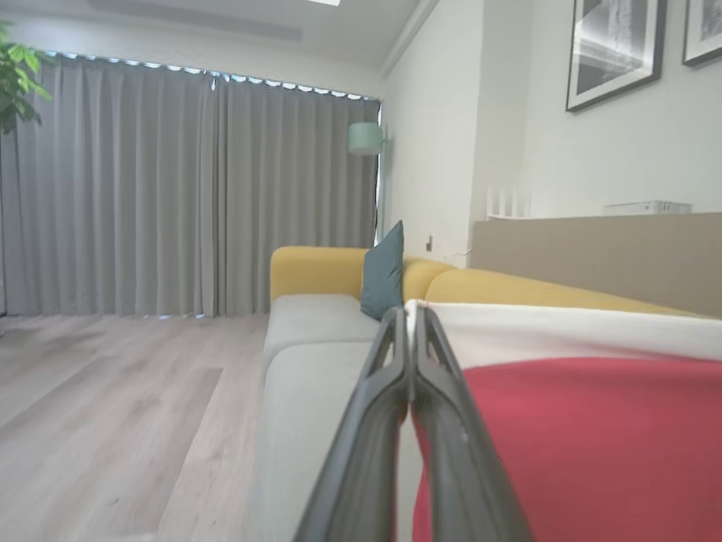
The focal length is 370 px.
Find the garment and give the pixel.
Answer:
(640, 445)

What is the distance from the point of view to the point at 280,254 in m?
2.745

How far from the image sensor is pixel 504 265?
4.934 feet

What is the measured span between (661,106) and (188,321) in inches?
129.61

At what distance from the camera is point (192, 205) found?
3336mm

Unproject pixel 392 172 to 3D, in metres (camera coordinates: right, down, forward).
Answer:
(0.273, -0.847, 3.179)

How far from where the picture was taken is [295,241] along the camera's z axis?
355.5 cm

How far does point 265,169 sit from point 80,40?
1.618m

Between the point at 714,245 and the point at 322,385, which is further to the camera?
the point at 322,385

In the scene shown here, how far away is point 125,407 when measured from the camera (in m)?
1.647

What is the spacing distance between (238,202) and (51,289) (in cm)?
163.1

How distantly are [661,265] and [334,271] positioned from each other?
208.8 cm

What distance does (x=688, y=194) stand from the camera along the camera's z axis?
991 millimetres

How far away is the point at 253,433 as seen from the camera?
57.15 inches

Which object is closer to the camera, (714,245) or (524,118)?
(714,245)

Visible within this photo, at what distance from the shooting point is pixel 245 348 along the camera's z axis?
8.222ft

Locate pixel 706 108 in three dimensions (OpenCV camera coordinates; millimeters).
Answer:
(1005, -483, 942)

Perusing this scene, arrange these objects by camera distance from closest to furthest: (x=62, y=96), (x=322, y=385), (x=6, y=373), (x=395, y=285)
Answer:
(x=322, y=385)
(x=395, y=285)
(x=6, y=373)
(x=62, y=96)
